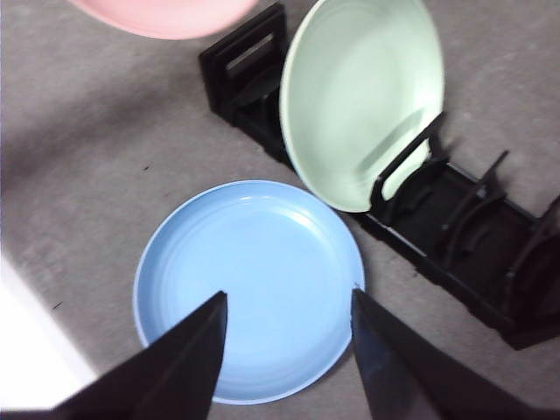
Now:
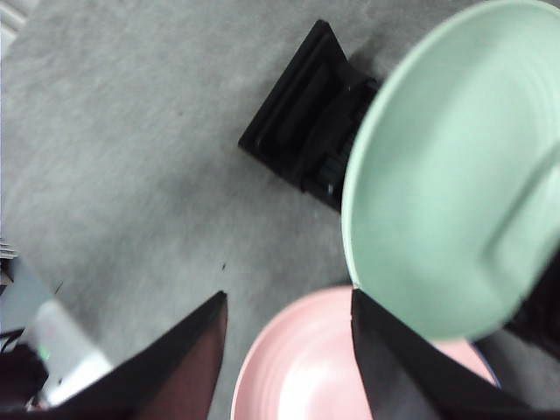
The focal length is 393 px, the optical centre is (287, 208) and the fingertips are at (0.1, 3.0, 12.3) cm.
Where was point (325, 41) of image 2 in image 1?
[277, 16]
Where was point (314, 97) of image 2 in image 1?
[260, 56]
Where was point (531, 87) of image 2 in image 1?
[402, 63]
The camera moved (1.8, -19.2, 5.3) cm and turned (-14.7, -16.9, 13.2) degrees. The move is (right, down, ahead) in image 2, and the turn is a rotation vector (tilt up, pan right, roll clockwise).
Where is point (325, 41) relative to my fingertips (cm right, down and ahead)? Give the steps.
Match in image 1: (277, 16)
Lens distortion: small
Without the rotation = (277, 16) rotated by (14.7, 16.9, -13.2) degrees = (337, -142)
Parallax in y = -142 - 41 = -183 px
Pixels from centre = -142 - 208 = -350 px
Depth = (focal length * move down - pixels from centre * move ahead) / parallax = (393 * (-19.2) - (-350) * 5.3) / (-183) = (-7545.6 - (-1855)) / (-183) = -5690.6 / (-183) = 31.1 cm
Right of the camera = (x - centre x) * depth / focal length = (325 - 287) * 31.1 / 393 = 3.0 cm
Down from the camera = (y - centre y) * depth / focal length = (41 - 208) * 31.1 / 393 = -13.2 cm
Offset = (right, down, depth) - fingertips = (3.0, -13.2, 31.1) - (0.1, 3.0, 12.3) = (2.9, -16.2, 18.8) cm
Would the fingertips close on that exact spot? no
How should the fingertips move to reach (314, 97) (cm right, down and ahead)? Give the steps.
Match in image 1: (260, 56)
Lens distortion: small
Without the rotation = (260, 56) rotated by (14.7, 16.9, -13.2) degrees = (329, -80)
Parallax in y = -80 - 97 = -177 px
Pixels from centre = -80 - 208 = -288 px
Depth = (focal length * move down - pixels from centre * move ahead) / parallax = (393 * (-19.2) - (-288) * 5.3) / (-177) = (-7545.6 - (-1526.4)) / (-177) = -6019.2 / (-177) = 34.0 cm
Right of the camera = (x - centre x) * depth / focal length = (314 - 287) * 34.0 / 393 = 2.3 cm
Down from the camera = (y - centre y) * depth / focal length = (97 - 208) * 34.0 / 393 = -9.6 cm
Offset = (right, down, depth) - fingertips = (2.3, -9.6, 34.0) - (0.1, 3.0, 12.3) = (2.2, -12.6, 21.7) cm
Would the fingertips close on that exact spot? no
